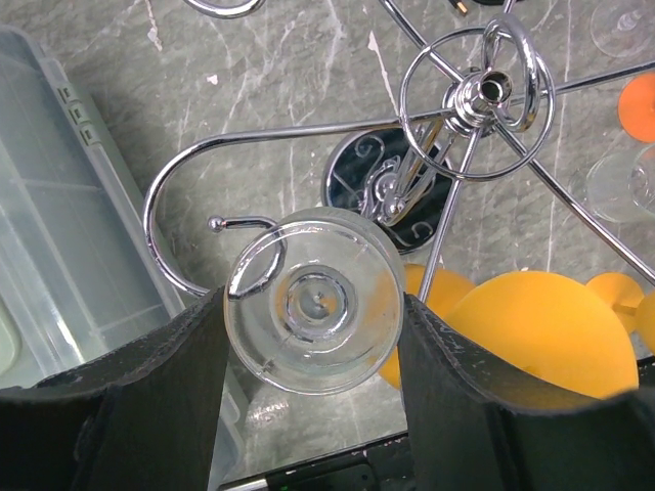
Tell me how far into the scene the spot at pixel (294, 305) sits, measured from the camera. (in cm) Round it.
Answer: 14 cm, roughly.
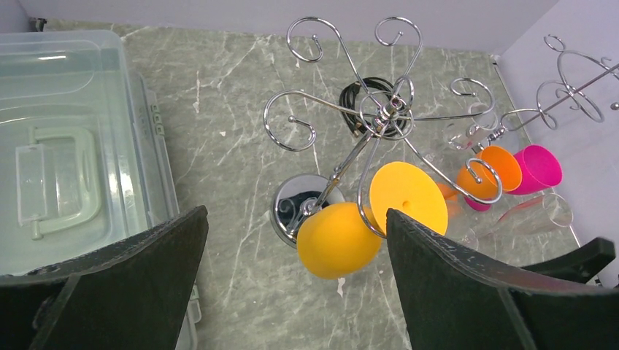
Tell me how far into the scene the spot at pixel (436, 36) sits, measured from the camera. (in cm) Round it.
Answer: 85 cm, roughly.
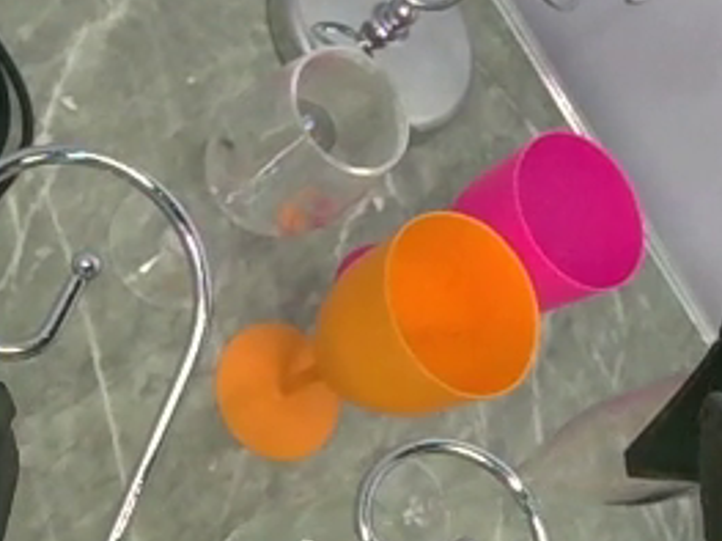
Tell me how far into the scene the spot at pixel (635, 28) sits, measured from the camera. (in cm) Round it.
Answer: 84 cm, roughly.
